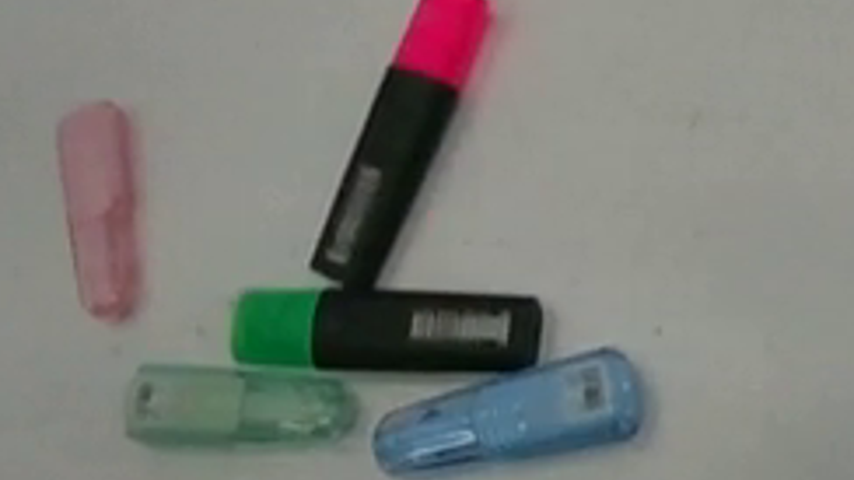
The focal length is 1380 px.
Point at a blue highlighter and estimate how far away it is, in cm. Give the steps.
Position in the image: (565, 404)
Edge pixels: (374, 454), (643, 387)
Apparent size = √((643 − 374)² + (454 − 387)²) = 277 px
Physical size ≈ 8.7 cm
Depth = focal length × physical size ÷ apparent size = 1380 × 8.7 ÷ 277 = 43.3 cm
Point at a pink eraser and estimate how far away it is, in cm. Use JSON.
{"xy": [99, 131], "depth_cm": 50.8}
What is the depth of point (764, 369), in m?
0.393
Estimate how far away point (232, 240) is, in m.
0.481
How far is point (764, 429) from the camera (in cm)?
38.8
